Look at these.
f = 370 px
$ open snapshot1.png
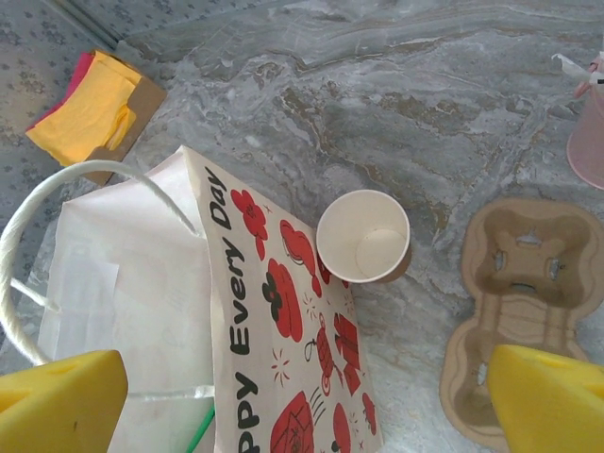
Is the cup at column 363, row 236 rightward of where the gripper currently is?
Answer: yes
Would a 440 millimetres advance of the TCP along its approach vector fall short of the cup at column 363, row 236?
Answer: no
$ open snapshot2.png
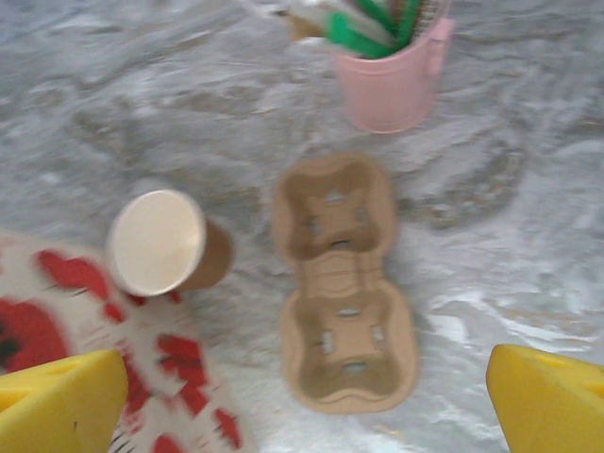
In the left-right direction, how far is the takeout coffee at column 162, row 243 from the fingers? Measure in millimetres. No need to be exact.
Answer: left 138
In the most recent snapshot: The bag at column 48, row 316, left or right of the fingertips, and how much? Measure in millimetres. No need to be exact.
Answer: left 153
